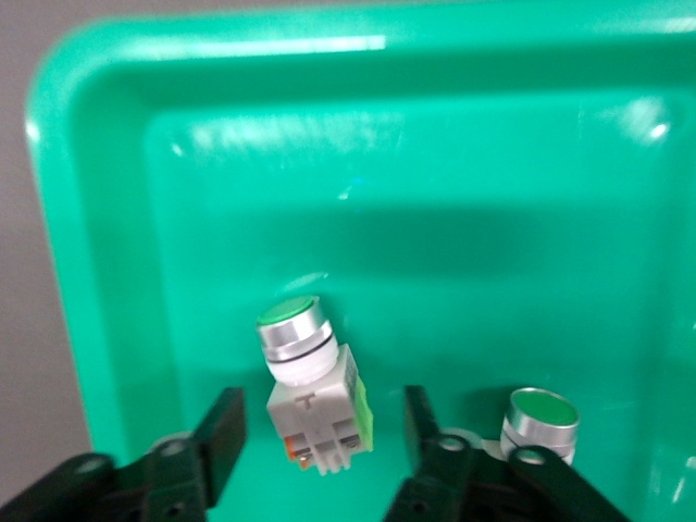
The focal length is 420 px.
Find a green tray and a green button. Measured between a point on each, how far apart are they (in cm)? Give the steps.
Green tray: pixel (470, 173), depth ≈ 16.4 cm
Green button: pixel (294, 307), depth ≈ 16.8 cm
Difference in the image plane ≈ 8.7 cm
Depth difference = 16.8 − 16.4 = 0.4 cm
Straight-line distance = √(difference in the image plane² + depth difference²) = √(8.7² + 0.4²) = 8.7 cm
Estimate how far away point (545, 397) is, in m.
0.179
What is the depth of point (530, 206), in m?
0.166
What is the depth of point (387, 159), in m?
0.164
